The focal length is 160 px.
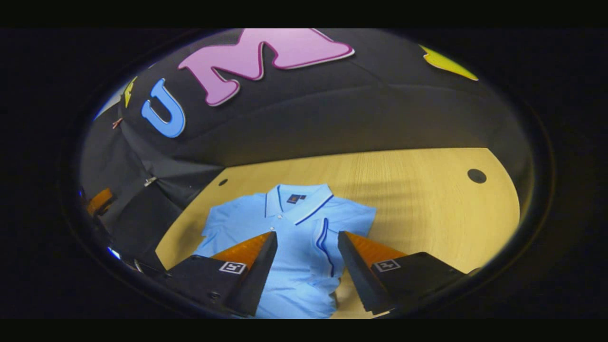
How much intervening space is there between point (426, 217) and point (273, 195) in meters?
0.361

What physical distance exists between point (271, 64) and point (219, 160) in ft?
1.794

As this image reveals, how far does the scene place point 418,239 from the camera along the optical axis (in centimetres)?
17.9

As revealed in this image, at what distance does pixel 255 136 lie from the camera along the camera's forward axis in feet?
1.496

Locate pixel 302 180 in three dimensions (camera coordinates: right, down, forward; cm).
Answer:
(-0.6, 1.8, 43.8)

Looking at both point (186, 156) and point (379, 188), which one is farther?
point (186, 156)

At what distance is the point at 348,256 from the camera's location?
4.01 inches

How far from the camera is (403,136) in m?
0.336

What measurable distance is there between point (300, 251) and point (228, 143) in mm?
467

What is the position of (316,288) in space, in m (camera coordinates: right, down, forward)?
(0.019, 0.208, 0.179)

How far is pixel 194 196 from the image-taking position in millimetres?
769

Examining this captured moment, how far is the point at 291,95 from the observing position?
30.5 cm

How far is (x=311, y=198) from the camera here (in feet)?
1.102

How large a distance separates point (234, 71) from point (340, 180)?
1.321 ft

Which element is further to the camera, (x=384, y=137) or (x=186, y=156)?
(x=186, y=156)

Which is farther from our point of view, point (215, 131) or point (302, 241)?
point (215, 131)

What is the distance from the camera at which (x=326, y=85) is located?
26.8 cm

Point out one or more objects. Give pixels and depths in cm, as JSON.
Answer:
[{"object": "collar tag", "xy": [295, 198], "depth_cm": 36.6}]
